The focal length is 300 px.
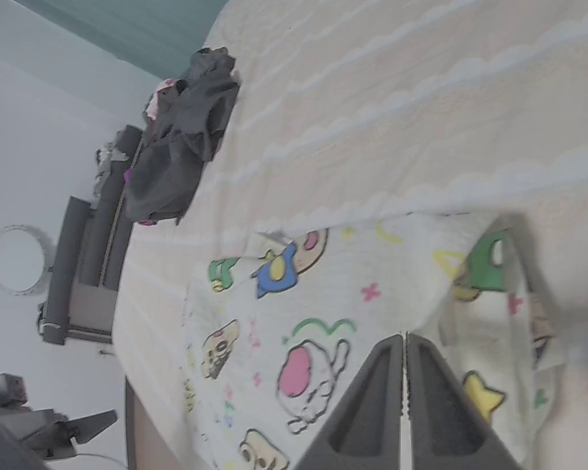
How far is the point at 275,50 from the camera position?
0.411 meters

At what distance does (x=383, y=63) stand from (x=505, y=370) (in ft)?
0.726

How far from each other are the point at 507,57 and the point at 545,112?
4.7cm

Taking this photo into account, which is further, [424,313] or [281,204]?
[281,204]

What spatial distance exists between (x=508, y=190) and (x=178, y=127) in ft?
1.648

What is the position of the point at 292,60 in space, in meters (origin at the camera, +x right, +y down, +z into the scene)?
(-0.012, -0.215, 0.344)

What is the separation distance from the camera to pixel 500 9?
12.4 cm

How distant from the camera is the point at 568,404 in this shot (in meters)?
0.077

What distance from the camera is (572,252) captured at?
8.6 centimetres

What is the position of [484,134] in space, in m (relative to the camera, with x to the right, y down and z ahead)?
(0.096, -0.051, 0.127)

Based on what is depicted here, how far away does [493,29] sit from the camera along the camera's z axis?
128mm

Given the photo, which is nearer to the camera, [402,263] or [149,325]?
[402,263]

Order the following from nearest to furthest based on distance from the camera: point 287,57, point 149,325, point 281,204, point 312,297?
point 312,297, point 281,204, point 287,57, point 149,325

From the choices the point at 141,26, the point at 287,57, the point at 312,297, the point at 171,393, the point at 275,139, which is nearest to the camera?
the point at 312,297

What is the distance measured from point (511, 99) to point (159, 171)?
1.727 ft

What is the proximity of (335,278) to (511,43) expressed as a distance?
0.164 m

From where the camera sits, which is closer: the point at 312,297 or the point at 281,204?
the point at 312,297

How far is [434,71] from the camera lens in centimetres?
16.1

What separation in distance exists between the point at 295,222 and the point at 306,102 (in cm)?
12.5

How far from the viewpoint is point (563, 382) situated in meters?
0.081

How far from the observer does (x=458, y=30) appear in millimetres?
150

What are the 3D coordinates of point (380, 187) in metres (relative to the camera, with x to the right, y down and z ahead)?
(0.053, -0.029, 0.180)

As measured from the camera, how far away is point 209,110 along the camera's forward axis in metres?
0.425
